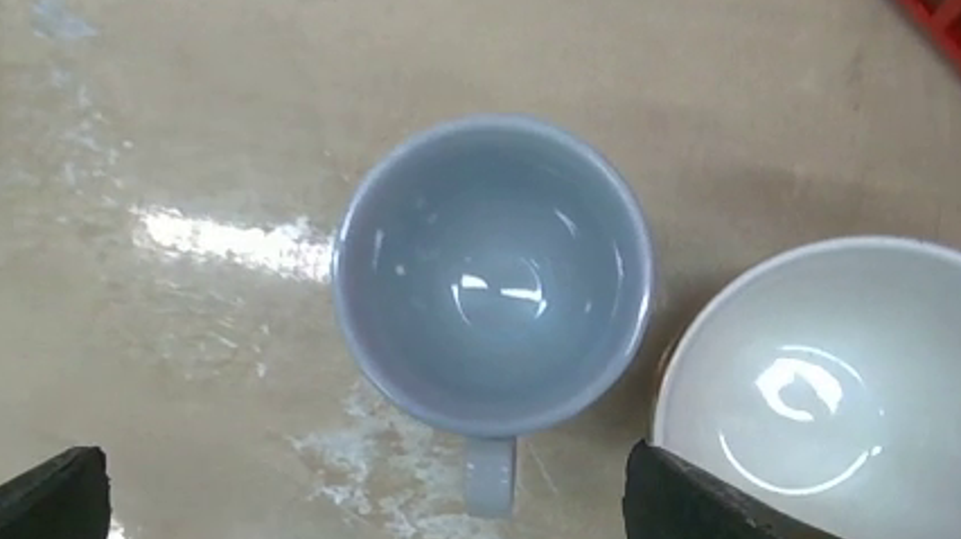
Question: Which way, left or right, should the pale blue mug be dragged across the image to reach the white bowl at column 862, row 398?
Answer: right

Question: On screen, must the white bowl at column 862, row 398 move down or up to reach the pale blue mug?
Answer: up

Question: Is the gripper opening of 0.1 m wide enough to fit around the pale blue mug? Reply YES or NO.
Answer: YES

